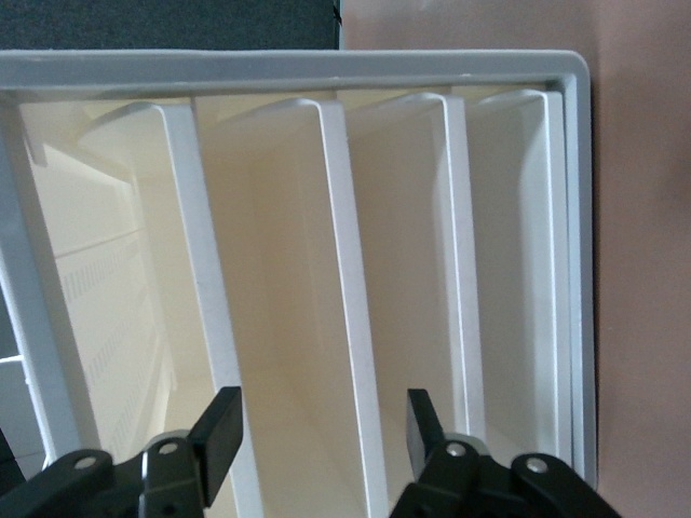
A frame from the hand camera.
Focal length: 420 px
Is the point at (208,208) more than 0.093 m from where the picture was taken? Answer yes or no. yes
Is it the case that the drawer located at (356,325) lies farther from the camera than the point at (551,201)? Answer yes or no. no
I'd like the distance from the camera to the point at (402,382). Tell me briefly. Maybe 0.302 m.
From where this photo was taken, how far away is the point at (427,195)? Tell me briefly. Depth: 0.250 m.
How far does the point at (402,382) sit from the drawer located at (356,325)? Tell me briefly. 0.113 m or so.
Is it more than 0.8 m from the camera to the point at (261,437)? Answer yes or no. no
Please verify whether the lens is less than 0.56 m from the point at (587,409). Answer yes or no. yes
